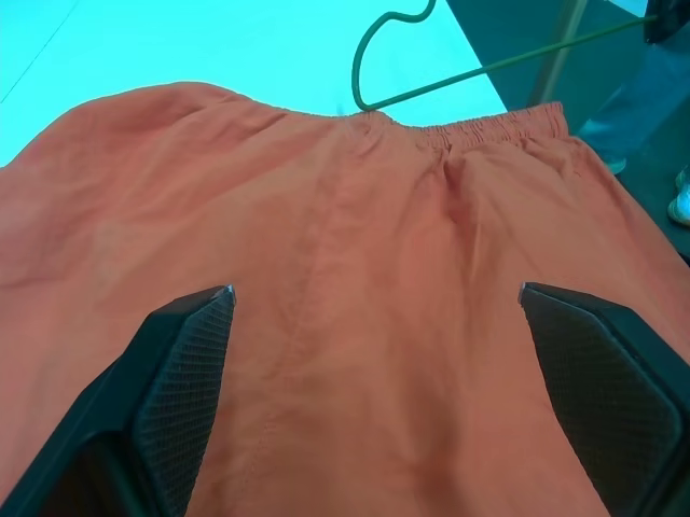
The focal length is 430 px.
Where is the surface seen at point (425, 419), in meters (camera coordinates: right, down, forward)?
(0.028, 0.056, 0.148)

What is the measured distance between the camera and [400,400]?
0.497 ft

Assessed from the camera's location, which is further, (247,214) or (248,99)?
(248,99)

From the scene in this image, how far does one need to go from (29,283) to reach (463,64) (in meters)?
0.32

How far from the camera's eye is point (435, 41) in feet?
1.18

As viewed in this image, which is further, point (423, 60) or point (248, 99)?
point (423, 60)

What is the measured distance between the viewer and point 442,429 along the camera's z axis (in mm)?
147

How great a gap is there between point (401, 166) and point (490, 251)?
0.220 feet

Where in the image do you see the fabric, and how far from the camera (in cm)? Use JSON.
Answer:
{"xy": [356, 270], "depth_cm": 18.2}

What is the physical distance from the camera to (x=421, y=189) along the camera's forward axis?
218mm

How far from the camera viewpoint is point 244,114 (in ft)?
0.78

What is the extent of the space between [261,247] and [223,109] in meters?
0.10

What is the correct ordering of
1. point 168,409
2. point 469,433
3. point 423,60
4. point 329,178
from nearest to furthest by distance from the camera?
point 168,409
point 469,433
point 329,178
point 423,60

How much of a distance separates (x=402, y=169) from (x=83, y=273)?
0.512 feet

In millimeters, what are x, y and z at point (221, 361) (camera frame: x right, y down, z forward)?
(-28, 23, 95)

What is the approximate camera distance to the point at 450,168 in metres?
0.23

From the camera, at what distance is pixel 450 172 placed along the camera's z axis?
22.5 centimetres

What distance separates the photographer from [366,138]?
0.761ft
